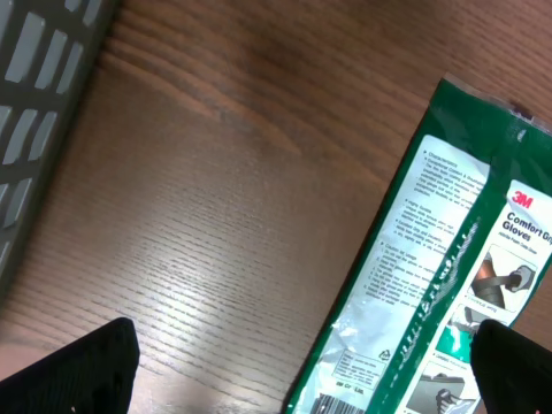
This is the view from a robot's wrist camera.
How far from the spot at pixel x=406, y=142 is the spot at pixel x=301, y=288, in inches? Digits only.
4.9
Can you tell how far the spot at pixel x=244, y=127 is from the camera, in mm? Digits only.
245
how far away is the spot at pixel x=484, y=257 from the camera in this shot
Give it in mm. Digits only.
247
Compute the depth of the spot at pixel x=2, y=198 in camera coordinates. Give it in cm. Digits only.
17.9
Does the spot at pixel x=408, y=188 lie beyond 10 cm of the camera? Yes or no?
Yes.
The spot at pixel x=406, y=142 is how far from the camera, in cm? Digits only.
25.1
